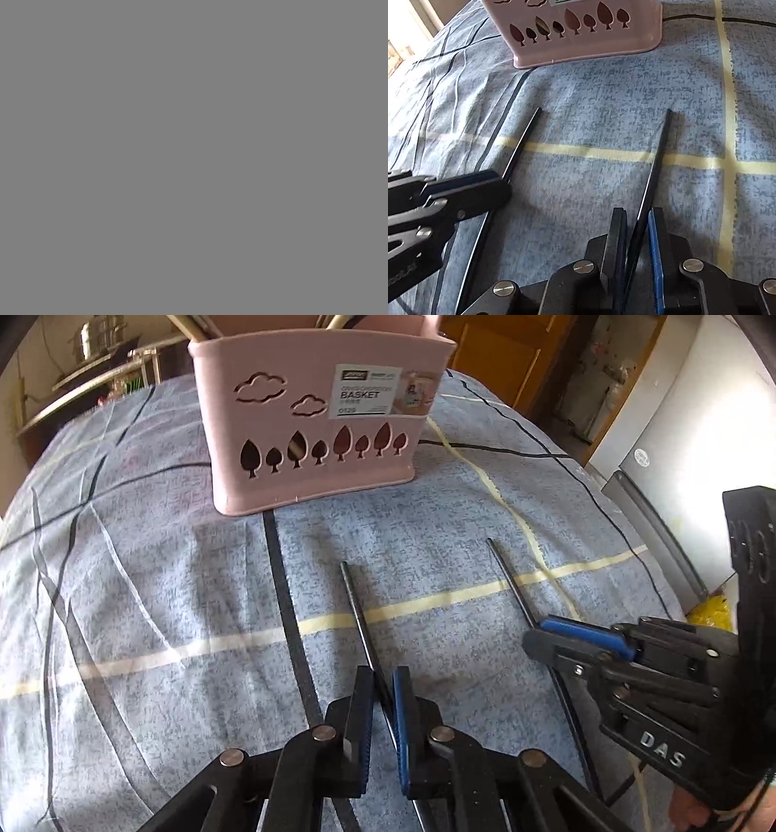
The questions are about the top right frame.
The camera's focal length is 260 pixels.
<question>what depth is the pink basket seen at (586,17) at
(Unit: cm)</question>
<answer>18.5 centimeters</answer>
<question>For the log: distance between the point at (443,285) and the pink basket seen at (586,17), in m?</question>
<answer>0.228 meters</answer>
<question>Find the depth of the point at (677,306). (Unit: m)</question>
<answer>0.063 meters</answer>
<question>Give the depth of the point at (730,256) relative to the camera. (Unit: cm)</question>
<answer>9.9 centimeters</answer>
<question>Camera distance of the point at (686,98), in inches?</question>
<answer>6.0 inches</answer>
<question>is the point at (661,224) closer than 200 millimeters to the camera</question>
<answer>yes</answer>
